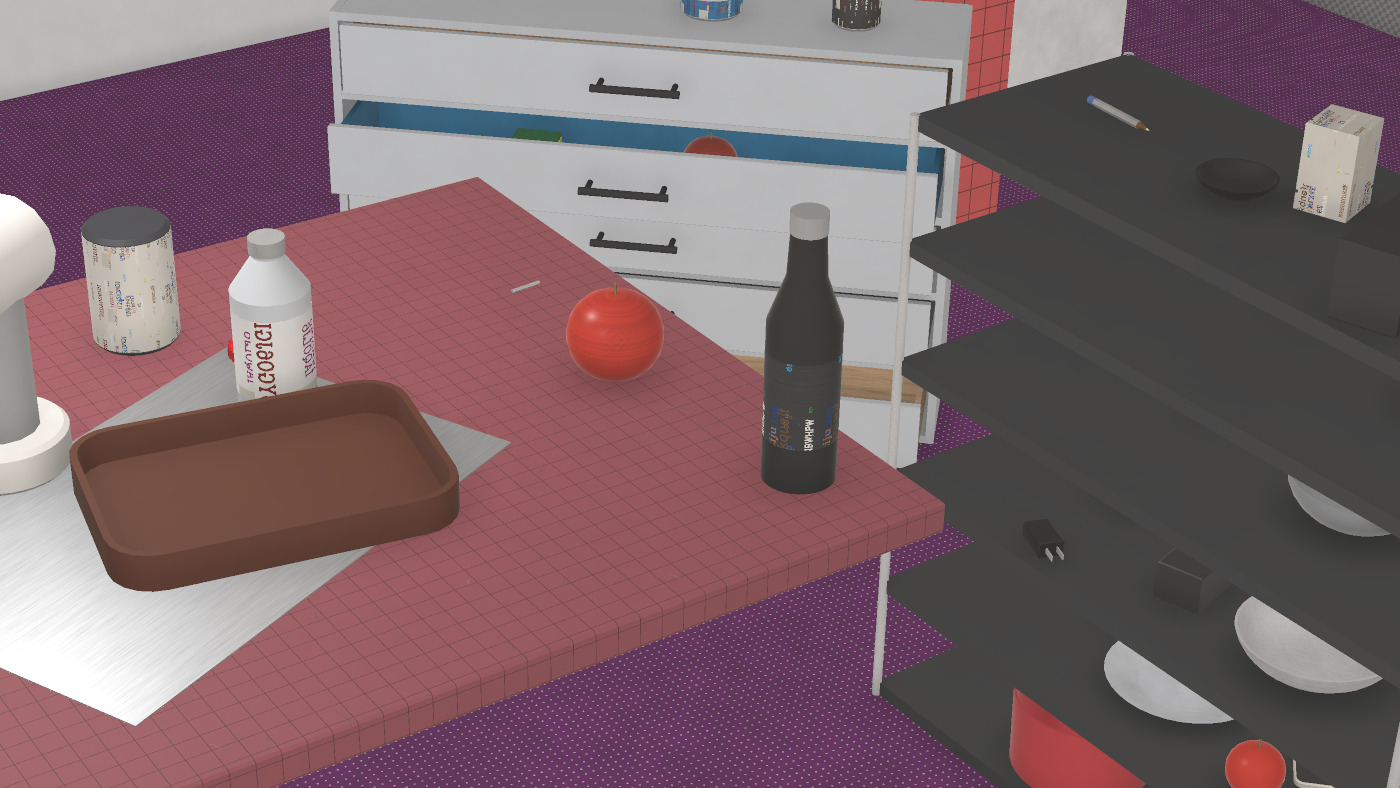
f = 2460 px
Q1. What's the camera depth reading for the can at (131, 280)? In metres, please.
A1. ~2.06 metres.

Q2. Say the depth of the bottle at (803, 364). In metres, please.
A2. ~1.87 metres.

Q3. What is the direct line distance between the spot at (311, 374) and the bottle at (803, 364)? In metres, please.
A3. ~0.42 metres.

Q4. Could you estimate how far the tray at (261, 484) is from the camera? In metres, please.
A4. ~1.92 metres.

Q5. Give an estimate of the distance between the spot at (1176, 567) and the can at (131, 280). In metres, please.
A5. ~1.16 metres.

